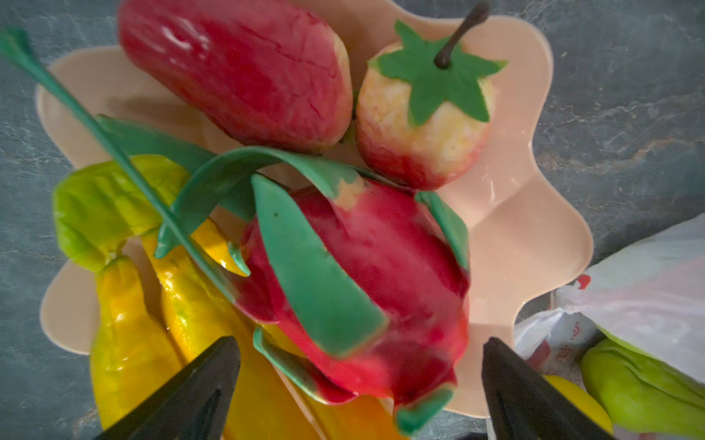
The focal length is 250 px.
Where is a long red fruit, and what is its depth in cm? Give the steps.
Position in the image: (236, 69)
Edges: (151, 75), (350, 75)
Apparent size = 350 - 151 = 199 px
True size ≈ 6.3 cm
Distance from the camera = focal length * true size / apparent size = 250 * 6.3 / 199 = 7.9 cm
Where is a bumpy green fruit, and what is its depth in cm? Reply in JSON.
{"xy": [639, 383], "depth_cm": 19.1}
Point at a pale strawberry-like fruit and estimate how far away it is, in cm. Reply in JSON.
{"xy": [423, 145], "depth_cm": 9.2}
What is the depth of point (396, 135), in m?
0.09
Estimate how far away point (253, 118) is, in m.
0.08
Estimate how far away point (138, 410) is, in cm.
6.1
